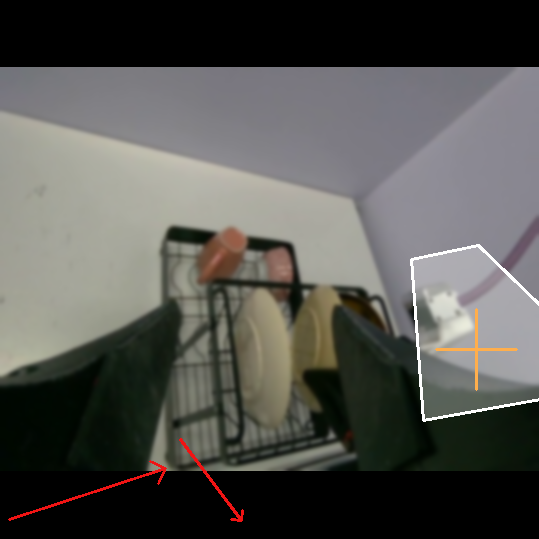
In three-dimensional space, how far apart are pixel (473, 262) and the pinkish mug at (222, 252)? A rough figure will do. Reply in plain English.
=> The straight-line distance between pixel (473, 262) and the pinkish mug at (222, 252) is 627 mm.
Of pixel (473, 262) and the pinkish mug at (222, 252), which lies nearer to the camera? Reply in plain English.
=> Pixel (473, 262) and the pinkish mug at (222, 252) differ in depth, and the closer of them is the pinkish mug at (222, 252).
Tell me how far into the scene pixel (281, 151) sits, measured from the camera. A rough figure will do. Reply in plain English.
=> Pixel (281, 151) appears at a camera distance of 856 mm.
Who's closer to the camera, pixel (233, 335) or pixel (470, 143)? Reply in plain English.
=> Looking at pixel (233, 335) and pixel (470, 143), what sits nearer the lens is pixel (233, 335).
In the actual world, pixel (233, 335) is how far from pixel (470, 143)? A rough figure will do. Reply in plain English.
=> distance from pixel (233, 335) to pixel (470, 143) is roughly 829 mm
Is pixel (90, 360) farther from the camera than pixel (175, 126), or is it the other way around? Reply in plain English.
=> Between pixel (90, 360) and pixel (175, 126), the greater distance from the camera belongs to pixel (175, 126).
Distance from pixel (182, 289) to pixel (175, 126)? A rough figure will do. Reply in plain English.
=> Going straight from pixel (175, 126) to pixel (182, 289) covers 374 mm.
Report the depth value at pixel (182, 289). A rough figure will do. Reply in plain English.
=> From the lens, pixel (182, 289) is about 634 mm away.
